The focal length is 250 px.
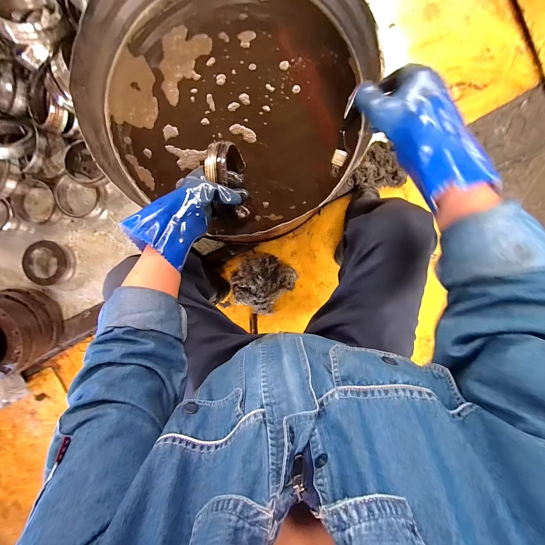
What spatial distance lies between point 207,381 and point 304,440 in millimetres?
164

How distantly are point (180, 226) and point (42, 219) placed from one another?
75.4cm

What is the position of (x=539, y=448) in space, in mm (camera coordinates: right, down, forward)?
(181, 120, 169)

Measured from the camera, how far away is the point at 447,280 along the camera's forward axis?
296mm

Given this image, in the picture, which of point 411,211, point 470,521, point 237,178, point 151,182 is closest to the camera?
point 470,521

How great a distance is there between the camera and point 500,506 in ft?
0.52

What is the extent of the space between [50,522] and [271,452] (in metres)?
0.17

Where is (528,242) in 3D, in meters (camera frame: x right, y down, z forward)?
(0.252, -0.029, 0.245)

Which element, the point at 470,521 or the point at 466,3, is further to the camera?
the point at 466,3

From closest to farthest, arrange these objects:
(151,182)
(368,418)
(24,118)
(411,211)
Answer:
(368,418) → (411,211) → (151,182) → (24,118)

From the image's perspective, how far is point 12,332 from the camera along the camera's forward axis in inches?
28.93

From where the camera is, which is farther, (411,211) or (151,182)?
(151,182)

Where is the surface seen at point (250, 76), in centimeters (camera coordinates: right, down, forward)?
(-4.5, -40.9, 51.9)

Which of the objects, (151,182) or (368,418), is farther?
(151,182)

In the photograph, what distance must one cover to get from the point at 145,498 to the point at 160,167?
55.2 cm

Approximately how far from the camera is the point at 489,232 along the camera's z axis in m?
0.26

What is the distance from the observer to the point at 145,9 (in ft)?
1.62

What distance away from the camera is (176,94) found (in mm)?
527

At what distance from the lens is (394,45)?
30.36 inches

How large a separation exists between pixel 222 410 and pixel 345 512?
0.18 metres

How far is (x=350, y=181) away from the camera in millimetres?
792

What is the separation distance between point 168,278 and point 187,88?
423 millimetres

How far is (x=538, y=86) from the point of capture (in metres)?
0.74
